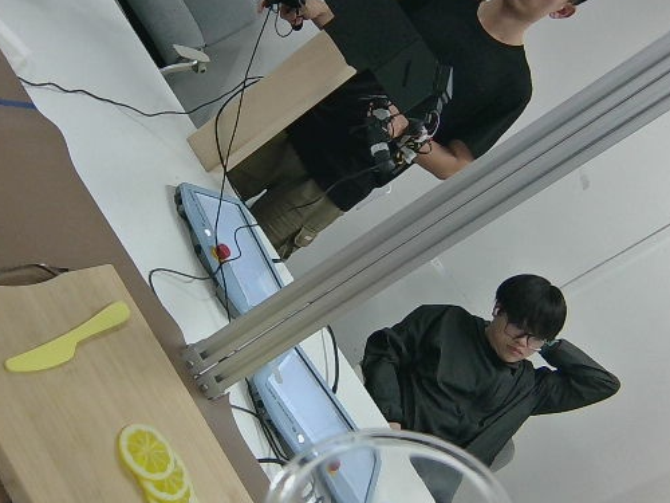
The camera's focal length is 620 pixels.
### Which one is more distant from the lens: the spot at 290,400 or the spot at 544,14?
spot at 544,14

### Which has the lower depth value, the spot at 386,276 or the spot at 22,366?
spot at 22,366

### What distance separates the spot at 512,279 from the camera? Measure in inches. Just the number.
74.7

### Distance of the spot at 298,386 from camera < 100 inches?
yes

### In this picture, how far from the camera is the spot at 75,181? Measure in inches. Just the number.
29.7

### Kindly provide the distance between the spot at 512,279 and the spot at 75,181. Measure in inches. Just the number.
56.6

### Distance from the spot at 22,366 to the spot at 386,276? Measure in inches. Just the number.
14.0

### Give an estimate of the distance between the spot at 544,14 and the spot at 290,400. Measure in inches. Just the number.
45.9

